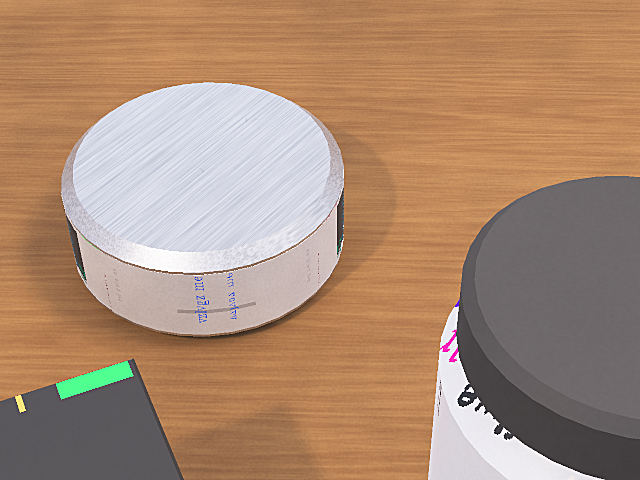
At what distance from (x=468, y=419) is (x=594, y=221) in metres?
0.04

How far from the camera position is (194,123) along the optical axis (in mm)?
382

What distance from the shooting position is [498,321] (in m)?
0.19

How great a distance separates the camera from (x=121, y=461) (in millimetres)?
260

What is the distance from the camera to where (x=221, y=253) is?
0.34 m

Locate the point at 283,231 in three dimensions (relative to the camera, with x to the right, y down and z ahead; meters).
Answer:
(-0.010, -0.002, 0.349)

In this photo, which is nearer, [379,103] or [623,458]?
[623,458]

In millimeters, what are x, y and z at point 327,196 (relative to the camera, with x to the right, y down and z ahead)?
(2, -13, 361)

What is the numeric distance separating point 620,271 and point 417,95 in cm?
26.1

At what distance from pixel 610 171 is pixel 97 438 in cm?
22.1

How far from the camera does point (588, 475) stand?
182 mm

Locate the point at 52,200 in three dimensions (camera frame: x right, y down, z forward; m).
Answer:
(-0.089, -0.013, 0.410)

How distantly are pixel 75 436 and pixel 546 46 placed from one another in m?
0.27

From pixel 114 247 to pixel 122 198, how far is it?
0.059ft

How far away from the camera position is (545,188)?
0.21m

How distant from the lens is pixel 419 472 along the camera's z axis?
332 millimetres

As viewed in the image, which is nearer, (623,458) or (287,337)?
(623,458)

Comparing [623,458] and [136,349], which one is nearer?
[623,458]

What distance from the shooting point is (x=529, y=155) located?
42.4 cm

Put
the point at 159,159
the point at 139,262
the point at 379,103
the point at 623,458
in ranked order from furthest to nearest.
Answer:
the point at 379,103
the point at 159,159
the point at 139,262
the point at 623,458

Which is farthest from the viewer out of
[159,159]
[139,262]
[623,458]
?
[159,159]

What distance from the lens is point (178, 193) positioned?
360 mm

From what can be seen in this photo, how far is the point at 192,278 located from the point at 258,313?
0.085ft
